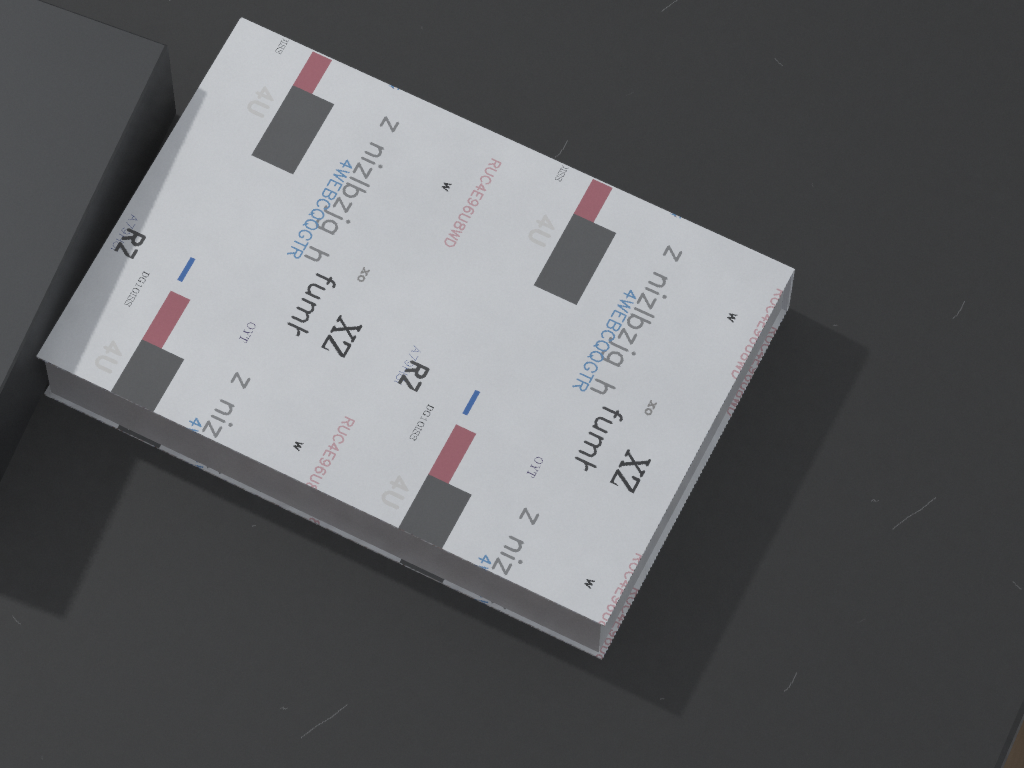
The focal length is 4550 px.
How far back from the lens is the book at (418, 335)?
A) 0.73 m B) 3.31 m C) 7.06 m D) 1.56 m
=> D) 1.56 m
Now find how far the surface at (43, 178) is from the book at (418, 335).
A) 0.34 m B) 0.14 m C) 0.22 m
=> B) 0.14 m
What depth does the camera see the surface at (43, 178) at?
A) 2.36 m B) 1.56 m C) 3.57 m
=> B) 1.56 m
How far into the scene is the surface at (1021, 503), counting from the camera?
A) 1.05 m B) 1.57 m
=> B) 1.57 m
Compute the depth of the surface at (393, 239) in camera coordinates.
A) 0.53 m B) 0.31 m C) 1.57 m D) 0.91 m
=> C) 1.57 m
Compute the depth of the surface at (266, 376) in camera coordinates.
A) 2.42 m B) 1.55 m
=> B) 1.55 m
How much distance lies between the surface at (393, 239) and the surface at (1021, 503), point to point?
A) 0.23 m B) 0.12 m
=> A) 0.23 m
